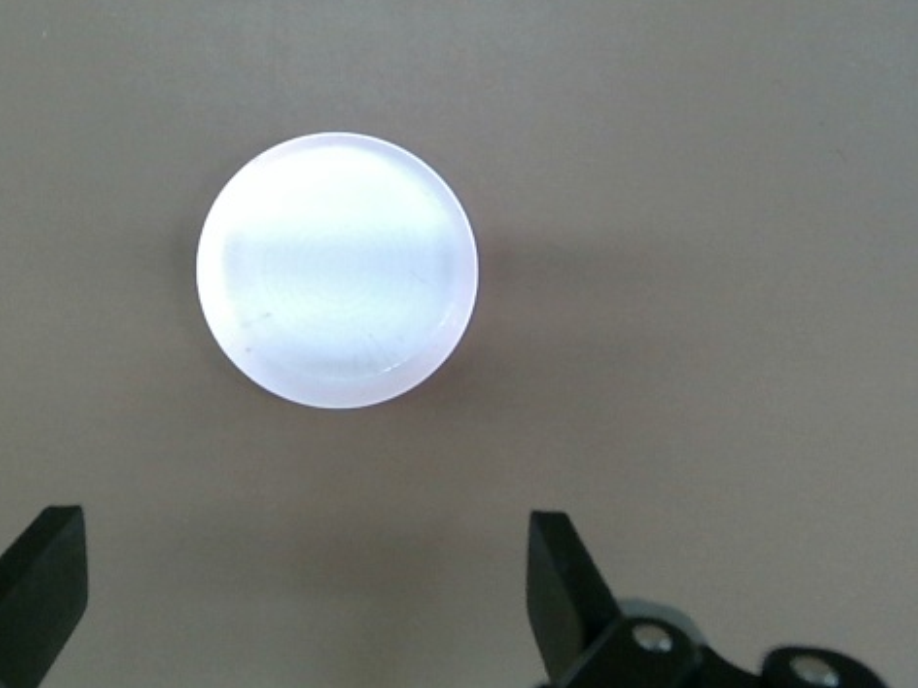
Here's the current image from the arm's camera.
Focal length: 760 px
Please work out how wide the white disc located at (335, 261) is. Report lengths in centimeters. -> That'd be about 18.5 cm.
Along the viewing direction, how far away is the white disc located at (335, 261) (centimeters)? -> I'd estimate 50.9 cm.
